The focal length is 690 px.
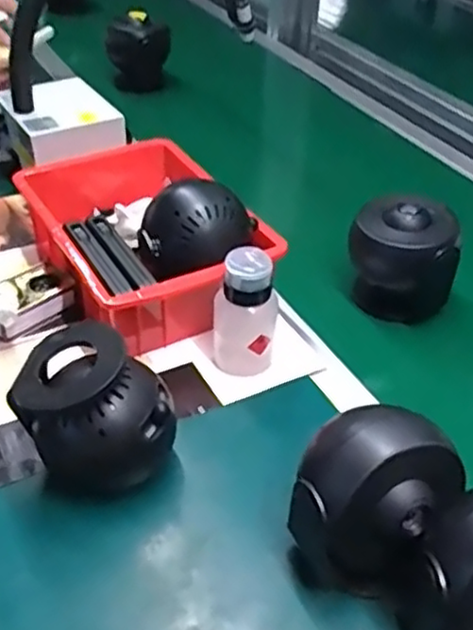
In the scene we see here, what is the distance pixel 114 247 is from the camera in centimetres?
71.2

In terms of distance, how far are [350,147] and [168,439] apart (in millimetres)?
935

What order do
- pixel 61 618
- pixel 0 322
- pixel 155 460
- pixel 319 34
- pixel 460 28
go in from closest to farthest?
pixel 61 618, pixel 155 460, pixel 0 322, pixel 319 34, pixel 460 28

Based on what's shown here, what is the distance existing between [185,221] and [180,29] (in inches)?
22.73

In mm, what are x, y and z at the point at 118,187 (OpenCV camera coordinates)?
(-147, -158, 861)

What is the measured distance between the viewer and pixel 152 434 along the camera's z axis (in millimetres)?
532

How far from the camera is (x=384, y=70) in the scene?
4.041ft

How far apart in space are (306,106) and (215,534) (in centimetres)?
100.2

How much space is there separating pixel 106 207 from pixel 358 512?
552 mm

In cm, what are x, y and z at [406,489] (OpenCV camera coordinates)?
(11.2, 11.6, 45.3)

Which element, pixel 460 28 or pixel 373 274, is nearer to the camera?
pixel 373 274

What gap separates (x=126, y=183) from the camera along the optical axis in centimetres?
86.3

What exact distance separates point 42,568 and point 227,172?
1.072 metres

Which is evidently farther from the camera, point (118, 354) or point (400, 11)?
point (400, 11)

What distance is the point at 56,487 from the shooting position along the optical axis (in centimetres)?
55.1

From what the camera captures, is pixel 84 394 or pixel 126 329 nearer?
pixel 84 394

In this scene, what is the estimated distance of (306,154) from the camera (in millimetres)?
1408

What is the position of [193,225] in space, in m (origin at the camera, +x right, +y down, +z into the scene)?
(-0.042, -0.085, 0.669)

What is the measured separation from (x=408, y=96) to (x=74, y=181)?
704 mm

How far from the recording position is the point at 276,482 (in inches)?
22.73

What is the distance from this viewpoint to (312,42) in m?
1.329

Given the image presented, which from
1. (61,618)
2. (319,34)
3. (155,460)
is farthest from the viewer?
(319,34)

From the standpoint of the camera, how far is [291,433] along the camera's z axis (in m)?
0.614
